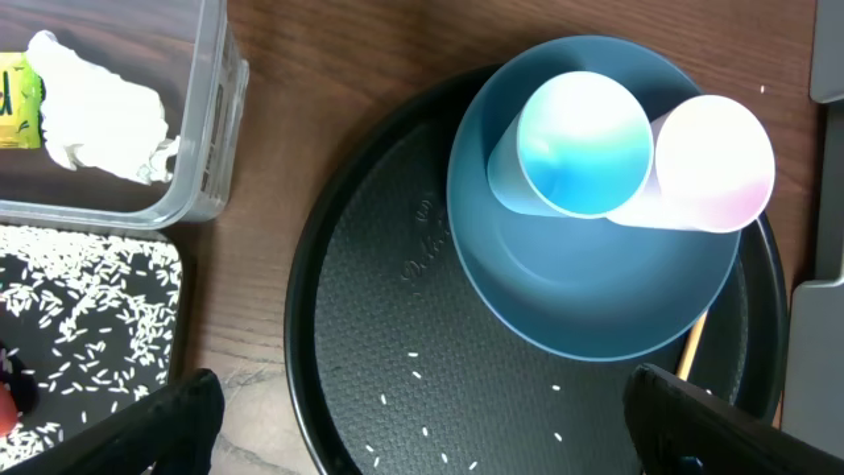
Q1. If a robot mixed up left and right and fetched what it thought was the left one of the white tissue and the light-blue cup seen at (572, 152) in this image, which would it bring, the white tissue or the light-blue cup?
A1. the light-blue cup

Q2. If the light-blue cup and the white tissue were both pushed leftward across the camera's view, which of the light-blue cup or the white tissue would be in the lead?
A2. the white tissue

